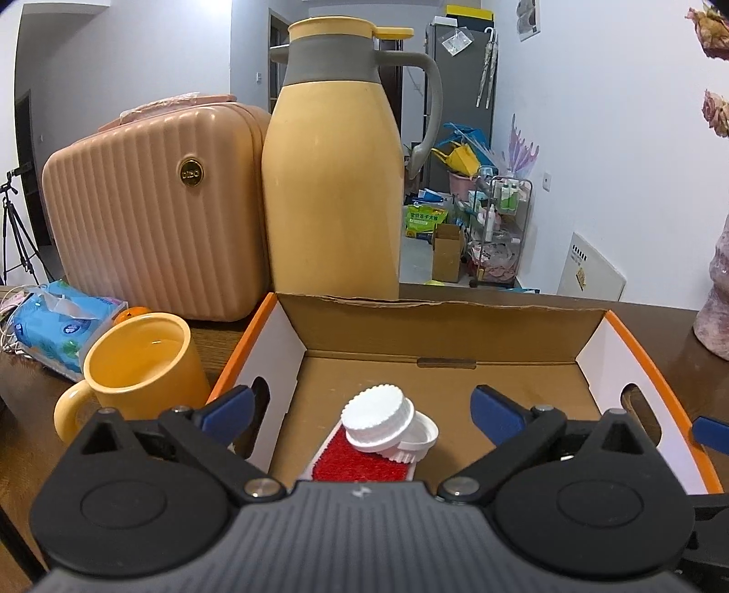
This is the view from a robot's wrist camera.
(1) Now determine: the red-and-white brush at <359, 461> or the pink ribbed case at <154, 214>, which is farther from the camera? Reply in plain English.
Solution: I'd go with the pink ribbed case.
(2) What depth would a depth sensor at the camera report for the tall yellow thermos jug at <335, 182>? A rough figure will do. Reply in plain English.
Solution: 27 cm, roughly.
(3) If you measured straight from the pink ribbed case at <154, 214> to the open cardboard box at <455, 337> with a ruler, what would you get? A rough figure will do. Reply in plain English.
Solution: Close to 32 cm.
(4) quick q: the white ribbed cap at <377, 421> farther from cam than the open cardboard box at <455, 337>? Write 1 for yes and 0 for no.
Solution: 0
